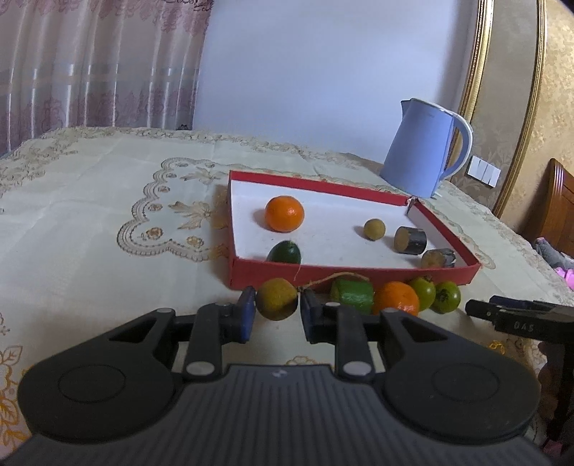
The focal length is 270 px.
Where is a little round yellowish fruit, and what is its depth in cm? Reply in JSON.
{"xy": [276, 298], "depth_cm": 13.8}
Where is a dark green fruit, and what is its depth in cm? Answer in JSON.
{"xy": [286, 251], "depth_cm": 21.3}
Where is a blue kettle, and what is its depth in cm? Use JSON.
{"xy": [415, 161], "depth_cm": 55.7}
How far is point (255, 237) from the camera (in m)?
0.28
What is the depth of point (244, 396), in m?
0.05
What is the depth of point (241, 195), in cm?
35.7
